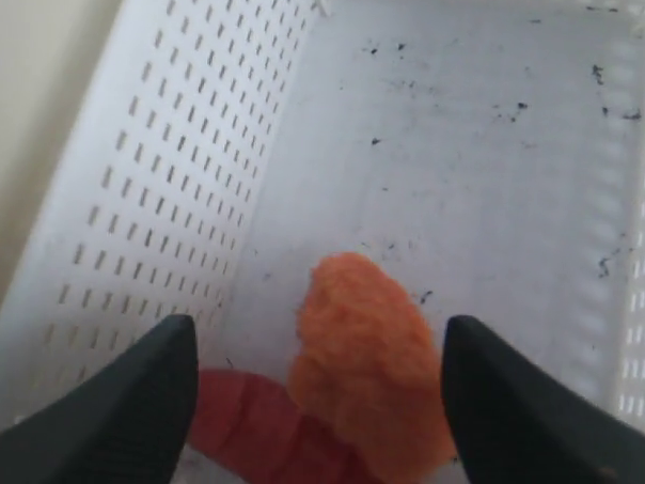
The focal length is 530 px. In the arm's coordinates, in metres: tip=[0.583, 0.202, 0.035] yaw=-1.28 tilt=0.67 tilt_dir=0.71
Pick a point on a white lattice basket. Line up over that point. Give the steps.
White lattice basket: at (454, 126)
Going straight down, the gripper lands at: (356, 352)
Offset right in the picture ≈ 0.030 m
Offset up in the picture ≈ 0.079 m
Picture right, in the arm's axes = (cos(yaw), sin(yaw)) = (cos(-1.28), sin(-1.28)) = (0.287, -0.958)
Picture up, in the arm's axes = (-sin(yaw), cos(yaw)) = (0.958, 0.287)
Move = offset right × picture right + offset up × picture up = 0.030 × (0.287, -0.958) + 0.079 × (0.958, 0.287) = (0.084, -0.006) m
Goal = tip + move = (0.583, 0.202) + (0.084, -0.006) = (0.667, 0.196) m
Distance to move = √(0.084² + (-0.006)²) = 0.084 m
Lined up already (within 0.02 m)? 0.084 ≥ 0.02, so no
